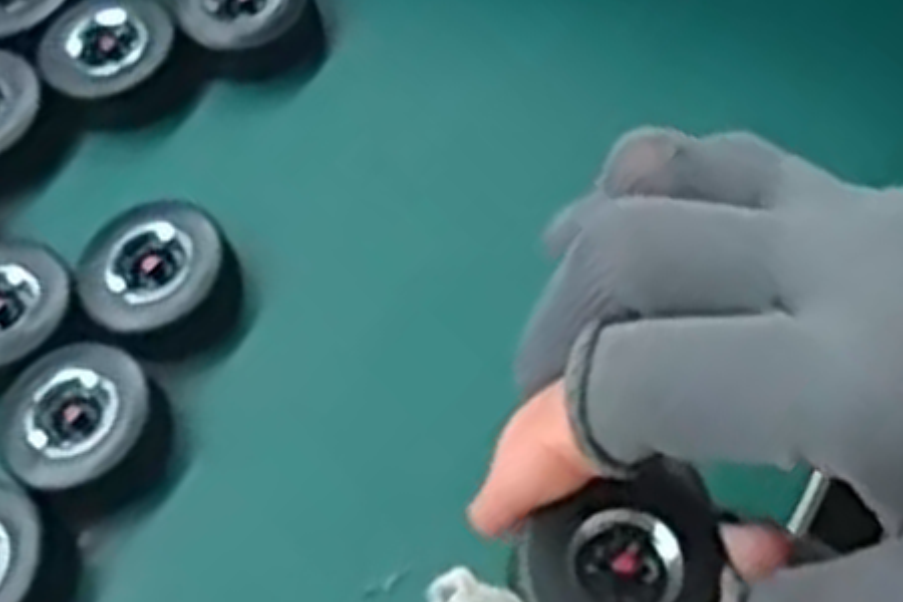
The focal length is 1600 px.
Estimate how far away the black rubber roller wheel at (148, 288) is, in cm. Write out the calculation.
Endpoints: (75, 279), (241, 279)
Real span ~ 4.2 cm
Span in the image = 241 - 75 = 166 px
Distance from the camera = focal length * real span / span in the image = 1600 * 4.2 / 166 = 40.5 cm
